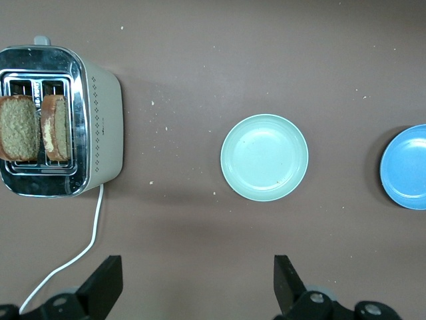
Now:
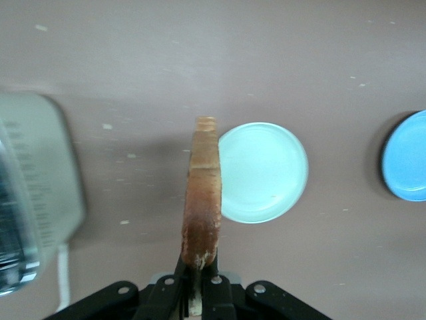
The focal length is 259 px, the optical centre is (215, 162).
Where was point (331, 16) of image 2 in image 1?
[340, 39]
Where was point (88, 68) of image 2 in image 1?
[147, 58]
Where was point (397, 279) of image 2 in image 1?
[393, 289]
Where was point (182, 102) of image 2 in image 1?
[212, 92]
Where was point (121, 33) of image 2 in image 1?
[175, 35]
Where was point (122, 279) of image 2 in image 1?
[140, 232]
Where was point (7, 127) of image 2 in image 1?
[91, 78]
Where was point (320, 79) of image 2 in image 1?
[328, 87]
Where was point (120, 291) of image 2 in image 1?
on the gripper
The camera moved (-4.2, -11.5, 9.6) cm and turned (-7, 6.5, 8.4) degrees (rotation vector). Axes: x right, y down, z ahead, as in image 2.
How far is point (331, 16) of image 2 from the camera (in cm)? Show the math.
In image 1: (340, 39)
Lens distortion: small
Without the rotation = (340, 39) rotated by (7, -6.5, -8.4) degrees = (291, -11)
Parallax in x = 291 - 331 = -40 px
Pixels from centre = 291 - 215 = 76 px
Depth = (focal length * move right - pixels from centre * move ahead) / parallax = (259 * (-4.2) - 76 * 9.6) / (-40) = (-1087.8 - 729.6) / (-40) = -1817.4 / (-40) = 45.4 cm
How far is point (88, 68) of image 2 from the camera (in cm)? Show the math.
In image 1: (147, 58)
Lens distortion: small
Without the rotation = (147, 58) rotated by (7, -6.5, -8.4) degrees = (91, 29)
Parallax in y = 29 - 68 = -39 px
Pixels from centre = 29 - 162 = -133 px
Depth = (focal length * move down - pixels from centre * move ahead) / parallax = (259 * (-11.5) - (-133) * 9.6) / (-39) = (-2978.5 - (-1276.8)) / (-39) = -1701.7 / (-39) = 43.6 cm
